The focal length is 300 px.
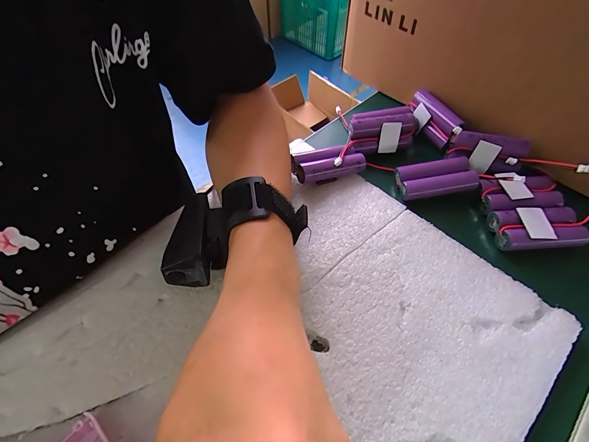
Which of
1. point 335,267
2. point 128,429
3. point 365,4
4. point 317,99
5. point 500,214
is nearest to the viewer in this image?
point 128,429

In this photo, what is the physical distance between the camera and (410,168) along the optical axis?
282 mm

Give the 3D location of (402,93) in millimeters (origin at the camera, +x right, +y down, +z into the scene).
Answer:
(130, -153, 357)

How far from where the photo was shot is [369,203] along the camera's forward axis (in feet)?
0.866

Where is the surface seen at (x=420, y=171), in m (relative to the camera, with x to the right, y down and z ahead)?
(0.119, -0.047, 0.280)

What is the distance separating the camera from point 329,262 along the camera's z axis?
231 millimetres

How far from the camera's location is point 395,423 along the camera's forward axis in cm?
17.5

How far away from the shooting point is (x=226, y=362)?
0.125m

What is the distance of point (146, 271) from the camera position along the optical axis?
0.227 meters

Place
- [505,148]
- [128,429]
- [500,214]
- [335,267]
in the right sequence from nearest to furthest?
[128,429] < [335,267] < [500,214] < [505,148]

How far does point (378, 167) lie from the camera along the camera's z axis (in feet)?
0.990

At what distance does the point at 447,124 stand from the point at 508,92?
54 mm

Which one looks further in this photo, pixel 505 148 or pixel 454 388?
pixel 505 148

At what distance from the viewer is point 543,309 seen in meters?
0.210

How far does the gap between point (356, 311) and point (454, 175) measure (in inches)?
6.31

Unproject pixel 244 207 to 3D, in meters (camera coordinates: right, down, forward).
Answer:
(-0.032, -0.008, 0.189)

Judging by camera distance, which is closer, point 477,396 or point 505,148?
point 477,396

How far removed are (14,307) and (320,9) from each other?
1930 mm

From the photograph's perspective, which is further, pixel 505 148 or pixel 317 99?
pixel 317 99

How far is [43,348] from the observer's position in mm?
189

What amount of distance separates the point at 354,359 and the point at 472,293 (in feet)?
0.332

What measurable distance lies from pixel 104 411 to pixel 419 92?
0.382 meters

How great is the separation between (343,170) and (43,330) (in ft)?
0.836
